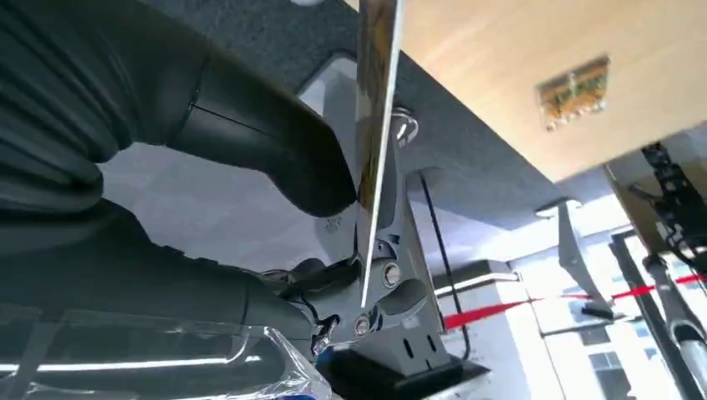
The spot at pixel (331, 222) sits 111.2 centimetres from the camera.
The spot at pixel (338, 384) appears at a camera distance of 86.1 centimetres.
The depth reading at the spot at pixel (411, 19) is 21.0 centimetres.
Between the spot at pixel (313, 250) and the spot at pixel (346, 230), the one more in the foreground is the spot at pixel (346, 230).
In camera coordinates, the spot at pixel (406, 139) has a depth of 172.9 centimetres.
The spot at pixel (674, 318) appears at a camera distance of 138.5 centimetres.
